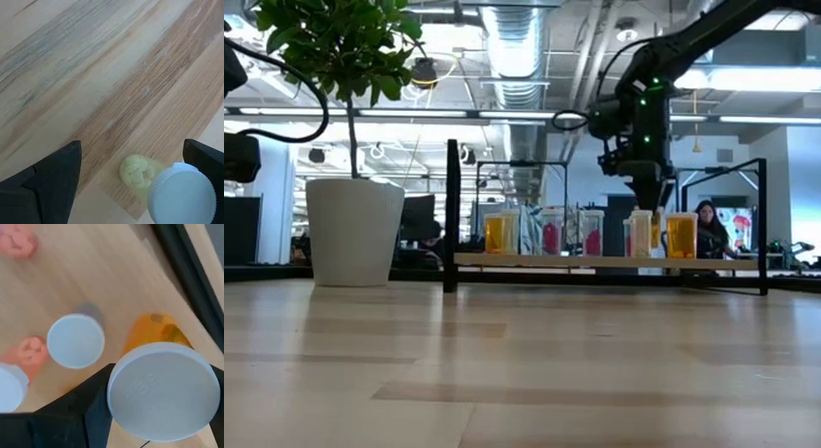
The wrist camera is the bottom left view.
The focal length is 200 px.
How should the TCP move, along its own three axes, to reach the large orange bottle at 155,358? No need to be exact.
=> 0 inches to the left, 1 inch up, 1 inch back
